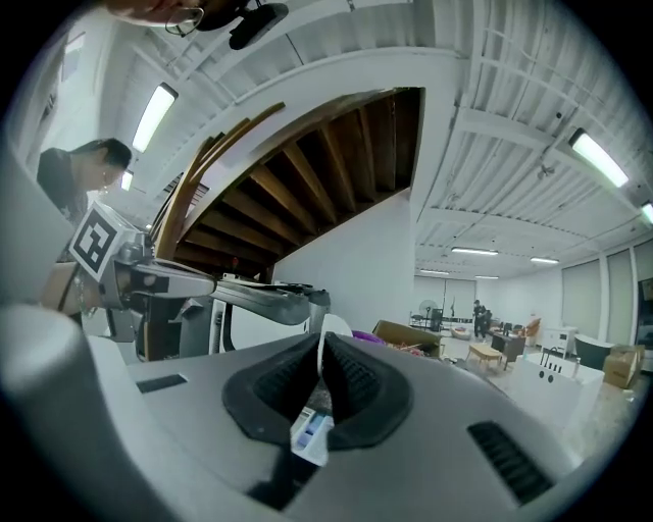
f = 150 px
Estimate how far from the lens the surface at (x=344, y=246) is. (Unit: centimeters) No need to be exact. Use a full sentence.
Along the camera's viewing axis, the surface at (x=344, y=246) is 193 cm out.
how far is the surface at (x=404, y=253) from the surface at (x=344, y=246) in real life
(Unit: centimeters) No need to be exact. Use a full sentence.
The vector from the surface at (x=344, y=246) to the surface at (x=404, y=253) has a length of 76 cm.
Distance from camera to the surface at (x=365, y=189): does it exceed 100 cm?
yes
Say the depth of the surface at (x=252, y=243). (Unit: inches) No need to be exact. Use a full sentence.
The surface at (x=252, y=243) sits 61 in from the camera.
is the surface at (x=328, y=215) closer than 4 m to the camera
yes
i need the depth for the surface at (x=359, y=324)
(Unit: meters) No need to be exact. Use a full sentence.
The surface at (x=359, y=324) appears at a camera distance of 1.74 m.
